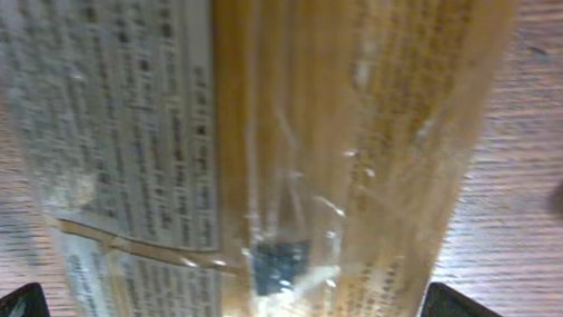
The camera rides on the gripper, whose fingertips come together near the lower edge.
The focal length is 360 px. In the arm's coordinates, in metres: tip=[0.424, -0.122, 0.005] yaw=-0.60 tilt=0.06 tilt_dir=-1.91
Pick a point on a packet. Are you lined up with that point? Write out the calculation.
Packet: pixel (253, 161)
Where the gripper would land: (237, 269)
Offset right in the picture: about 0.002 m
Offset up in the picture: about 0.054 m
Picture right, in the arm's axes = (cos(yaw), sin(yaw)) = (cos(-0.60), sin(-0.60)) = (0.825, -0.565)
Picture up, in the arm's axes = (-sin(yaw), cos(yaw)) = (0.565, 0.825)
Move = offset right * picture right + offset up * picture up = 0.002 * (0.825, -0.565) + 0.054 * (0.565, 0.825) = (0.032, 0.043) m
New position = tip + move = (0.424, -0.122) + (0.032, 0.043) = (0.456, -0.079) m
Distance to move = sqrt(0.032^2 + 0.043^2) = 0.054 m
Lined up (within 0.02 m)? 0.054 >= 0.02, so no
